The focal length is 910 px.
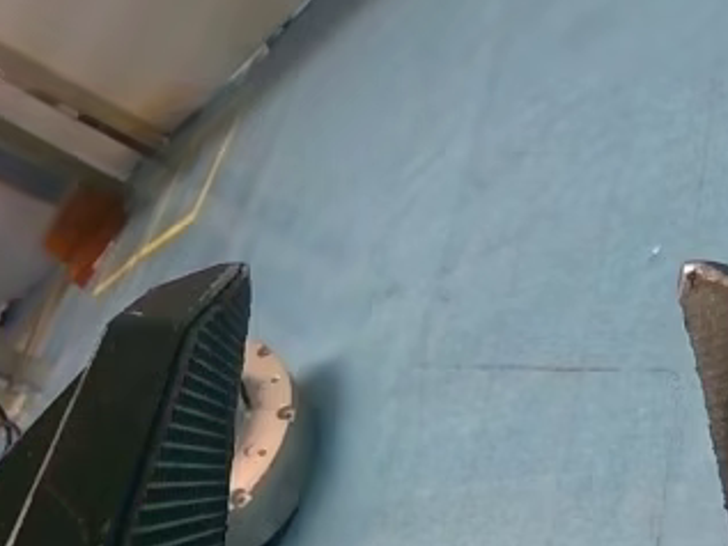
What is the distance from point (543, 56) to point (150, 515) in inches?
16.05

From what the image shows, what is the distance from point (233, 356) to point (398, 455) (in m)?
0.293

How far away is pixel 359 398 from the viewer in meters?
0.433

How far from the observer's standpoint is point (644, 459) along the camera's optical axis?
268 mm

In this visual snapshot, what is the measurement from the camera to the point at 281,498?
405 mm

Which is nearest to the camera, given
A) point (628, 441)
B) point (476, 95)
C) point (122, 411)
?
point (122, 411)

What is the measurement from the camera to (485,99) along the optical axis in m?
0.475

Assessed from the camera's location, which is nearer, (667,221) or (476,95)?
(667,221)

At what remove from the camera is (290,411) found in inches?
16.58

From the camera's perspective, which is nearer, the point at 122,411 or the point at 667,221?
the point at 122,411

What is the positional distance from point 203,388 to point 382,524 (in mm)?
297

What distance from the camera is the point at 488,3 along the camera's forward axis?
53.4 cm

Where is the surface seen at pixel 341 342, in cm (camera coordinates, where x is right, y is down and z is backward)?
(-1.2, 3.6, -48.1)

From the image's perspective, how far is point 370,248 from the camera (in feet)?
1.669

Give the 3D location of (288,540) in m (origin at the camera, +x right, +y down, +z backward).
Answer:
(-0.035, 0.122, -0.425)

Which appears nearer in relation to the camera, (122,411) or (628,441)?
(122,411)

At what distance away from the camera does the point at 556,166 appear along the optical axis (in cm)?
38.3

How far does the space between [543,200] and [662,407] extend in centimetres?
12.9

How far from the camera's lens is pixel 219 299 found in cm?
9.0

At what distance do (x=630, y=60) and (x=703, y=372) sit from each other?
0.298m

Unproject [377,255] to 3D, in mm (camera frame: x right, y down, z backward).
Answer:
(8, -10, -496)

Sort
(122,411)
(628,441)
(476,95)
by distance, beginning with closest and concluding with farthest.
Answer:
(122,411)
(628,441)
(476,95)

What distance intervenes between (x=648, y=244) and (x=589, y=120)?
87 mm
